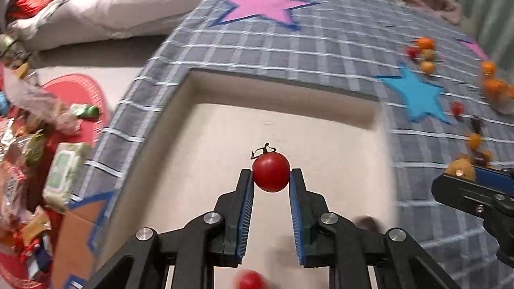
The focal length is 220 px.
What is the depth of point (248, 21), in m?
0.360
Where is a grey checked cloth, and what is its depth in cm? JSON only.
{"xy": [352, 38], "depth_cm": 34.2}
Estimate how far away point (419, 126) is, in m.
0.230
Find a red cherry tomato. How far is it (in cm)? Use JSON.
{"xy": [270, 167], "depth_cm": 11.5}
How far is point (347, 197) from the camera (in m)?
0.175
